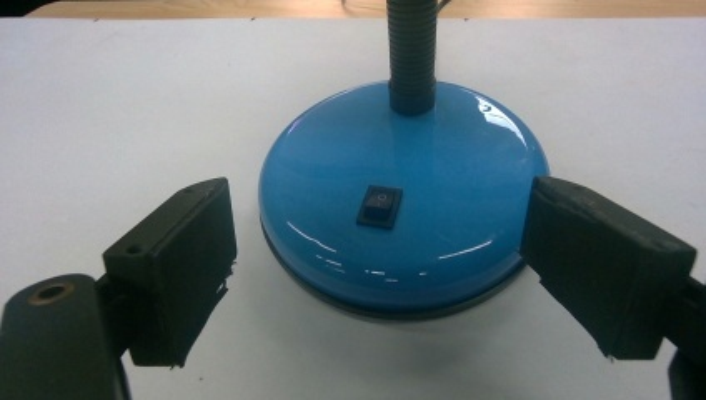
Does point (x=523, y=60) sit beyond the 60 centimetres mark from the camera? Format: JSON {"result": false}
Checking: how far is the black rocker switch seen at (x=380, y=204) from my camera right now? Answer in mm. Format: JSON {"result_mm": 150}
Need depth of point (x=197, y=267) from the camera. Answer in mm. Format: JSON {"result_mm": 79}
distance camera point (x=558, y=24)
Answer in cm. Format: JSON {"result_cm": 28.7}
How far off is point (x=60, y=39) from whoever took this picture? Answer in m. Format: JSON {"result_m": 0.380}
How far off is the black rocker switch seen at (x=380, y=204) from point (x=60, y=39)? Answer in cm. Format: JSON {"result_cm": 42.9}
